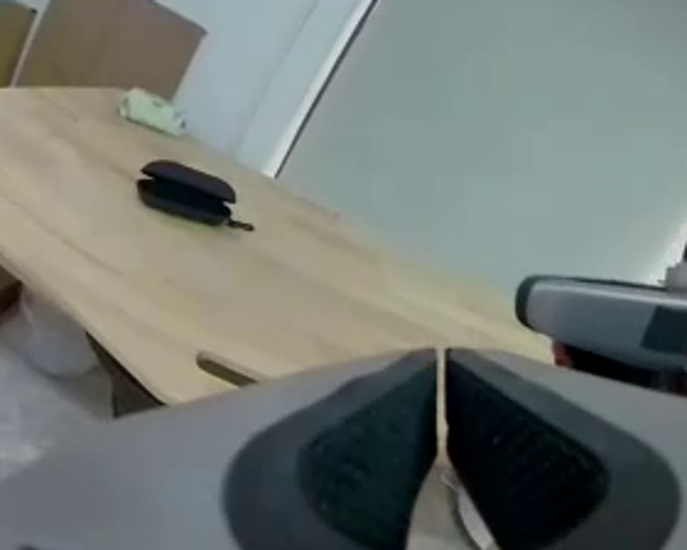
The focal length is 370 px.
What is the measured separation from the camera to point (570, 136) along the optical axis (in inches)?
42.38

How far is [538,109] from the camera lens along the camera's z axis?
105.2 centimetres

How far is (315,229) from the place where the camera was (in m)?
0.866

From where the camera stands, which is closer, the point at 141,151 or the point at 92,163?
the point at 92,163

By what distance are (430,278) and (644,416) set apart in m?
0.894

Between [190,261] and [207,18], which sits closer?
[190,261]

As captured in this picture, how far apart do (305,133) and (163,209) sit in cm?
72.7

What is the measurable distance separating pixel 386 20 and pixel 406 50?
0.121 meters

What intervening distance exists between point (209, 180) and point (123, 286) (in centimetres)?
24.8

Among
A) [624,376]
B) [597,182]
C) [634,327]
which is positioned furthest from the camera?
[597,182]

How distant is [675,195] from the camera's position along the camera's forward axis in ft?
3.664

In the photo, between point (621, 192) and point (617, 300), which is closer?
point (617, 300)

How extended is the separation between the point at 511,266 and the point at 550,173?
392 mm

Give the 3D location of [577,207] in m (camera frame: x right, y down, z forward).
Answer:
(0.877, -0.220, 1.194)

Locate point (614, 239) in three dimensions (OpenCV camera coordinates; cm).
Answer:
(108.0, -9.1, 123.6)

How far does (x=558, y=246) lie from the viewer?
1.274 m

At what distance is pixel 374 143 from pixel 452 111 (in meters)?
0.291

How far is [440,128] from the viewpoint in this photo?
1132 millimetres

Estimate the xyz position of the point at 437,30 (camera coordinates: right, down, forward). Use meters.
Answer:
(0.282, -0.788, 0.991)

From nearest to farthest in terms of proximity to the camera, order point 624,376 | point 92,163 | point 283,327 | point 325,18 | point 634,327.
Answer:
point 634,327 < point 624,376 < point 283,327 < point 92,163 < point 325,18

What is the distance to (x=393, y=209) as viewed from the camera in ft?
4.189

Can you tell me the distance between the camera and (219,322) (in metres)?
0.473

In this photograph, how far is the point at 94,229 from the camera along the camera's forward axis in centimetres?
47.8
